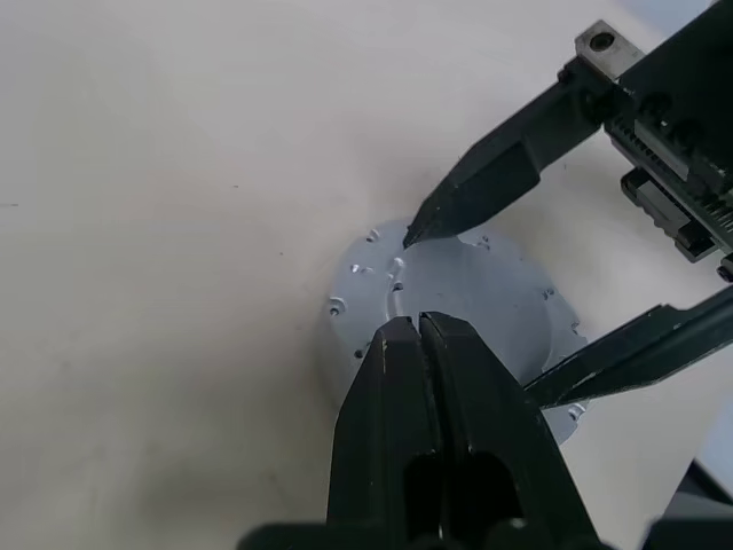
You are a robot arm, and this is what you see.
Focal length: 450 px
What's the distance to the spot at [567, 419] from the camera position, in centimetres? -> 13.7
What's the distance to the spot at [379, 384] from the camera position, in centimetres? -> 7.0
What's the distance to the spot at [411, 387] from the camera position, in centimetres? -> 6.9
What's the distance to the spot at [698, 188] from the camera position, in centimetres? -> 10.9
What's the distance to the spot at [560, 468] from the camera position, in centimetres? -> 6.0
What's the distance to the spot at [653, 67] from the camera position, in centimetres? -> 10.7
